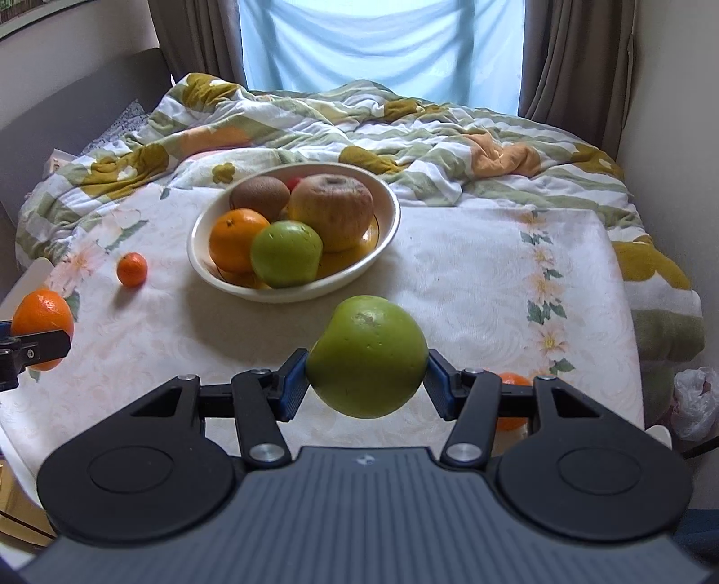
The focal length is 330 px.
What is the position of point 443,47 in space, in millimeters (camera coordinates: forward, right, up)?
(1156, 339, 973)

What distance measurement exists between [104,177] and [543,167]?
1.298 meters

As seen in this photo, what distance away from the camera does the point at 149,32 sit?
3.636ft

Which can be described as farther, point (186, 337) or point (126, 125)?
point (126, 125)

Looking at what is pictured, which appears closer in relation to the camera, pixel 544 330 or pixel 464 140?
pixel 544 330

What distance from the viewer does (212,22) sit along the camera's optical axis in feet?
3.521

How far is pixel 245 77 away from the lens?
1.335 metres

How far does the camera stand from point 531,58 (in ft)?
3.175

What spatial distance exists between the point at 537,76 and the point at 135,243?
54.54 inches

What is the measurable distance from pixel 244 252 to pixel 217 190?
0.210m

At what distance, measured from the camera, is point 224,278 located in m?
0.269

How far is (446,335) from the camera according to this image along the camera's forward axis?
0.782ft

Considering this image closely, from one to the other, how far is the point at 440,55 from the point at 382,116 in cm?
51.9

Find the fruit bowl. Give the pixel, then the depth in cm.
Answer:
[205, 264], 26.7 cm

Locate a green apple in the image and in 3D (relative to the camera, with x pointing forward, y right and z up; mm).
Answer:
(367, 357), at (108, 1, -27)

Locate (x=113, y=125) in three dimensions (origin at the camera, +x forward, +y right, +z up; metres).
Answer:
(1.044, -1.094, 0.659)

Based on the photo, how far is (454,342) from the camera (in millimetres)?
234

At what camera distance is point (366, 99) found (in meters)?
1.055

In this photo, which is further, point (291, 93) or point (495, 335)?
point (291, 93)
